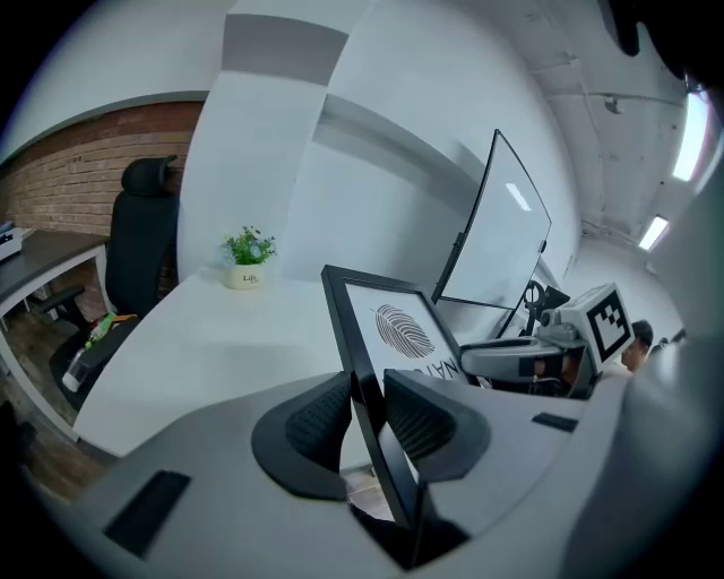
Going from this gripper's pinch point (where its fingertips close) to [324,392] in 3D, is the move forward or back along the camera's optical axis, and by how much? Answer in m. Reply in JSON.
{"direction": "back", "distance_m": 0.032}

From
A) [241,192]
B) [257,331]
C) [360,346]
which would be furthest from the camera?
[241,192]

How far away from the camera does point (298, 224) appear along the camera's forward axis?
2.392 ft

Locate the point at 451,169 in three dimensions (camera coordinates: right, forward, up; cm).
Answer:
(47.3, 75.3, 65.4)

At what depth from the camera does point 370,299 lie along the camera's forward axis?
0.511ft

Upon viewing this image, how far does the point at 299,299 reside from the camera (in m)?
0.529

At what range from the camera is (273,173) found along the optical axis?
467 millimetres

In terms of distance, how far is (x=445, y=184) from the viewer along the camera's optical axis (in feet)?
2.900

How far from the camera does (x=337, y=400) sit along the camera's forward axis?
0.088 m

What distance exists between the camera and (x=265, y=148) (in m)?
0.422

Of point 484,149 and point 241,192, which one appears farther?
point 484,149

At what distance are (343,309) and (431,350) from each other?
0.305 feet

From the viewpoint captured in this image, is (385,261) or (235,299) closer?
(235,299)

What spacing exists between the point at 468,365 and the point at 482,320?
2025 millimetres

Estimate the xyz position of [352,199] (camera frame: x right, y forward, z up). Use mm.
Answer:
(-58, 764, 433)

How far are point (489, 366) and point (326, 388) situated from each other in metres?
0.155

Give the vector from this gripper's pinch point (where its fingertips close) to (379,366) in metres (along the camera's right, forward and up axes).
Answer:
(0.004, 0.015, -0.006)

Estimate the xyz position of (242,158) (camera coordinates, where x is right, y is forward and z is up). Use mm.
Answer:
(-402, 410, 433)

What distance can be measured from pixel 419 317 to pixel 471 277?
2.834 ft

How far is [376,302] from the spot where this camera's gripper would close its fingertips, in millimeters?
62

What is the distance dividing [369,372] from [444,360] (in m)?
0.085

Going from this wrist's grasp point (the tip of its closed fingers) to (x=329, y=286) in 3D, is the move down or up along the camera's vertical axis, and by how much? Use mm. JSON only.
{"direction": "up", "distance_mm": 56}

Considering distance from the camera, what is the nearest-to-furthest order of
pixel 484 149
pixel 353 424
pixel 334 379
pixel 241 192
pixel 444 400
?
pixel 444 400, pixel 334 379, pixel 353 424, pixel 241 192, pixel 484 149

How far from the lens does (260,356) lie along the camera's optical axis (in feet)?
0.928

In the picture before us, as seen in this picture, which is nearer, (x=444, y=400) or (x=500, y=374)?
(x=444, y=400)

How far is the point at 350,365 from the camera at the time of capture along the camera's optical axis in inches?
4.55

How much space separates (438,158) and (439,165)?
0.077 metres
